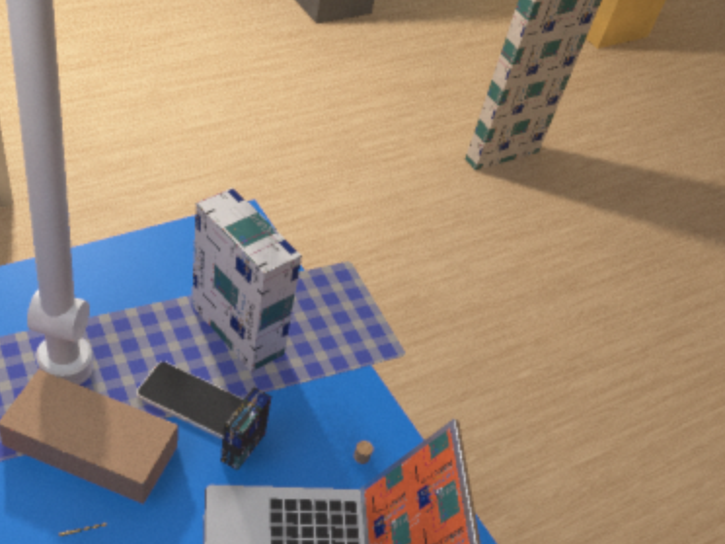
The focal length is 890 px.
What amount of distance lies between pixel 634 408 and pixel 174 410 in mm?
1554

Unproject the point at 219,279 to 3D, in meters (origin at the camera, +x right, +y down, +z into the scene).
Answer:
(-0.195, 0.011, 1.212)

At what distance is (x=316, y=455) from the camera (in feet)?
3.847

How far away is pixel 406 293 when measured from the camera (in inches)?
99.39

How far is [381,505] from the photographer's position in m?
1.082

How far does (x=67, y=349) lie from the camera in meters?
1.140

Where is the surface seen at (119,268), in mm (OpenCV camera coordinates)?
(-369, -6, 1345)

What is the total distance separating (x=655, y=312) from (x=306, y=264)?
1.016m

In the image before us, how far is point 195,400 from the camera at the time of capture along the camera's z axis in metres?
1.189

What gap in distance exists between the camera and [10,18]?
2.767 feet

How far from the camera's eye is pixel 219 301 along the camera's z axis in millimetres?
1239

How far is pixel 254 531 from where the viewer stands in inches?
41.88

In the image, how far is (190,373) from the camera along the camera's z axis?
1.221m

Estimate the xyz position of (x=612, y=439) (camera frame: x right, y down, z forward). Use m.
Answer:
(0.637, 0.429, 2.290)
